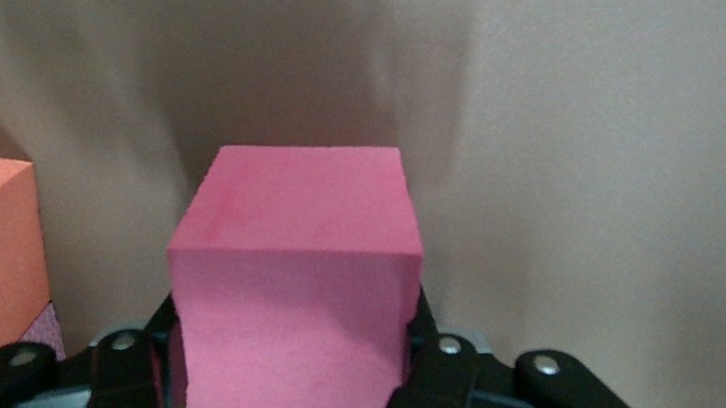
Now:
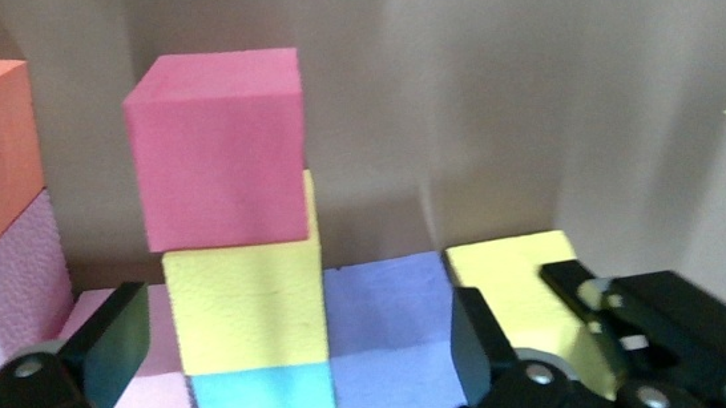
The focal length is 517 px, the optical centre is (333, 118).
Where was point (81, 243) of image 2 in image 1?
hidden
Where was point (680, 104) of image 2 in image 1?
out of view
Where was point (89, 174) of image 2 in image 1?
[101, 291]
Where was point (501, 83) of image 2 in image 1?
[630, 228]
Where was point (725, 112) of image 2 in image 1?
out of view
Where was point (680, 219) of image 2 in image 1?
out of view
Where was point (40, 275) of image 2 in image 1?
out of view
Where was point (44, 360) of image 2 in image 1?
on the gripper
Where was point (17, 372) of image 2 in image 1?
on the gripper
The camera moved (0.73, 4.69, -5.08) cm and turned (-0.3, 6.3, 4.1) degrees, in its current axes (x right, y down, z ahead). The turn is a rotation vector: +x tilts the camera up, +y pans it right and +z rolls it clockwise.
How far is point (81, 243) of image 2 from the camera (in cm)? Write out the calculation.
In image 1: hidden, so can't triangulate
Depth by eye ≈ 25.2 cm
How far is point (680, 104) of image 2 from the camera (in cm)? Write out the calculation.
In image 1: out of view, so can't triangulate
Depth by eye ≈ 25.1 cm
